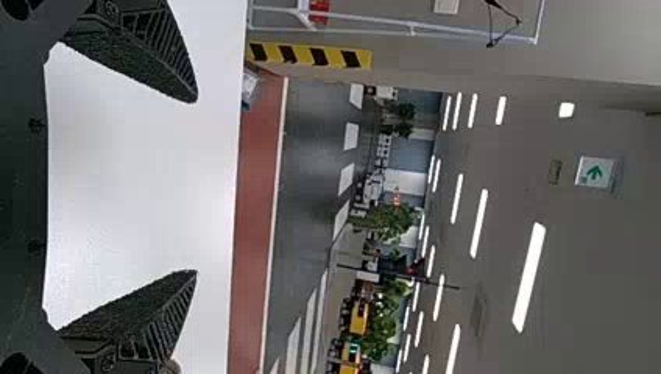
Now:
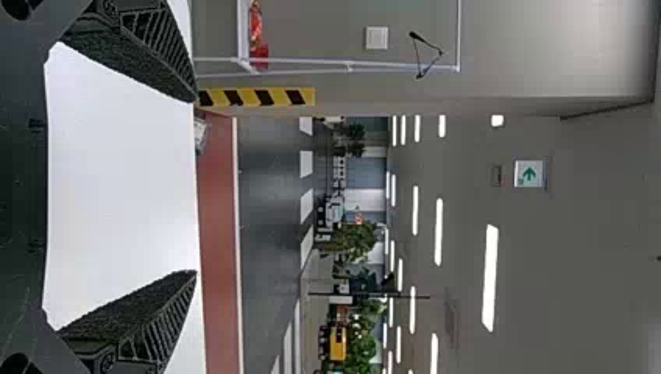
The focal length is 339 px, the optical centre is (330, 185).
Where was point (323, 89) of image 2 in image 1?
[381, 53]
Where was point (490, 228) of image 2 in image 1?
[537, 226]
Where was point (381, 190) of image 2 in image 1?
[423, 174]
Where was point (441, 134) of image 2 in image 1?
[498, 122]
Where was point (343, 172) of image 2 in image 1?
[387, 151]
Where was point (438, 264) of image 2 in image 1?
[473, 256]
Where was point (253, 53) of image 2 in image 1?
[313, 6]
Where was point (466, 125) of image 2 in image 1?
[528, 114]
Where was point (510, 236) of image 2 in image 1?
[560, 237]
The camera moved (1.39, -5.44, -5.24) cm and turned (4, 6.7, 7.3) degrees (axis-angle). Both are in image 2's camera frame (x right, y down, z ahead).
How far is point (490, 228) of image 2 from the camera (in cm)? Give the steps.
Match in image 1: (537, 226)
Lens distortion: small
With the camera's turn undone = (537, 226) rotated by (-4, -6.7, -7.3) degrees = (492, 224)
Disparity in y = 224 - 228 = -4 px, too small to triangulate
Depth by eye ≈ 398.0 cm
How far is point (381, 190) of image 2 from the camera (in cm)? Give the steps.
Match in image 1: (423, 174)
Lens distortion: small
With the camera's turn undone = (423, 174) rotated by (-4, -6.7, -7.3) degrees = (381, 189)
Disparity in y = 189 - 190 = -1 px, too small to triangulate
Depth by eye ≈ 889.3 cm
